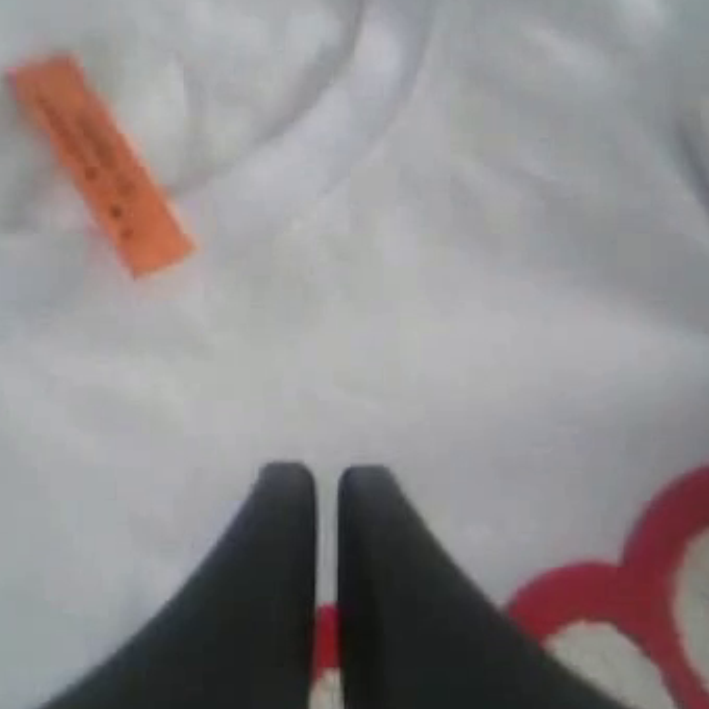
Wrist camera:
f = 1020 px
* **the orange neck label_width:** 1.4 centimetres
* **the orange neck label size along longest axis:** 5.1 centimetres
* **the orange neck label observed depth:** 19.7 centimetres
